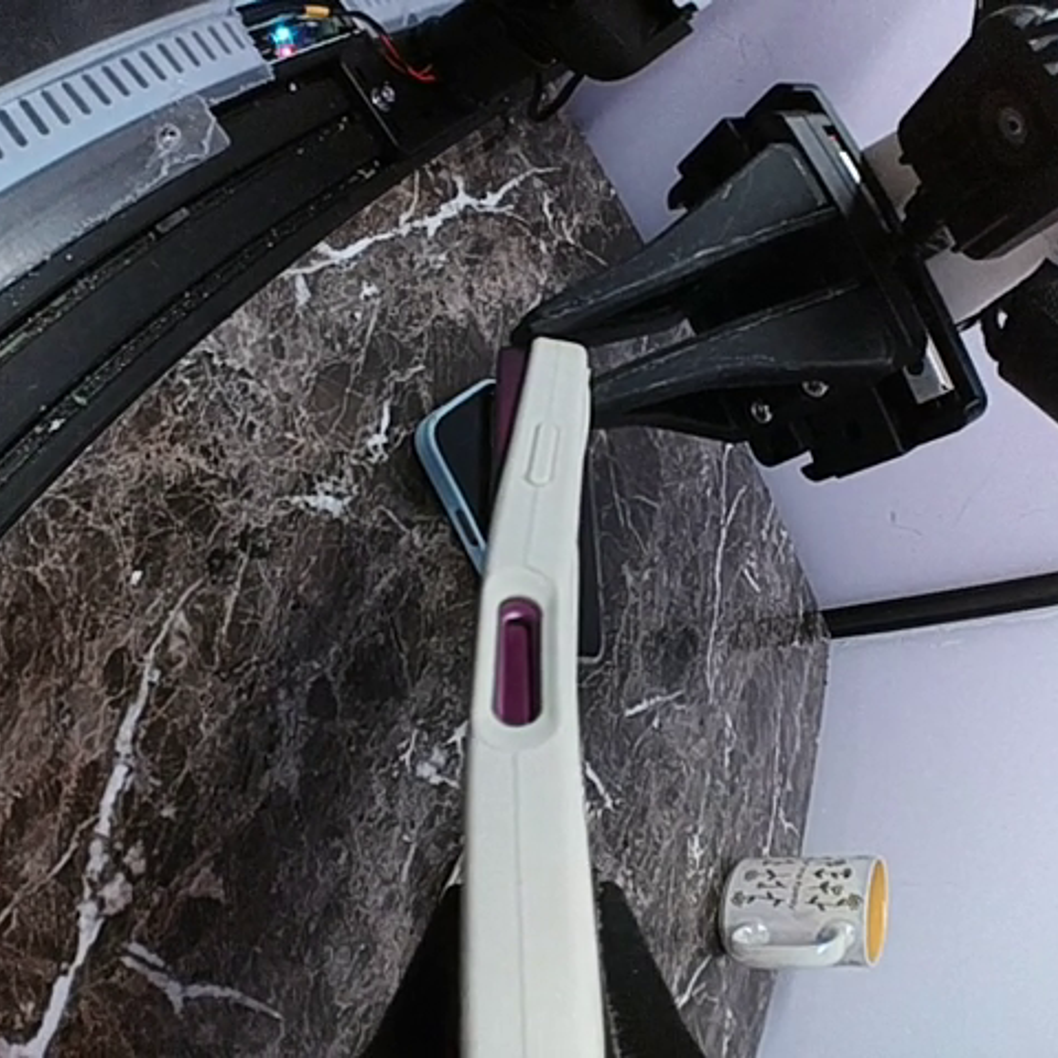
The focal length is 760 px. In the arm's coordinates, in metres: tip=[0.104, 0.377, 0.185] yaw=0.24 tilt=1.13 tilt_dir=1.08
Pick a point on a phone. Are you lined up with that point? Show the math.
Phone: at (457, 430)
Spot straight below the gripper: (63, 799)
Gap right in the picture ≈ 0.164 m
Gap up in the picture ≈ 0.172 m
Picture right, in the arm's axes = (cos(yaw), sin(yaw)) = (cos(0.24), sin(0.24)) = (0.971, 0.238)
Picture up, in the arm's axes = (-sin(yaw), cos(yaw)) = (-0.238, 0.971)
Move = gap right * picture right + gap up * picture up = 0.164 * (0.971, 0.238) + 0.172 * (-0.238, 0.971) = (0.118, 0.206) m
New position = tip + move = (0.104, 0.377) + (0.118, 0.206) = (0.222, 0.583) m
Length of the move = sqrt(0.118^2 + 0.206^2) = 0.237 m
Lined up (within 0.02 m)? 0.237 >= 0.02, so no
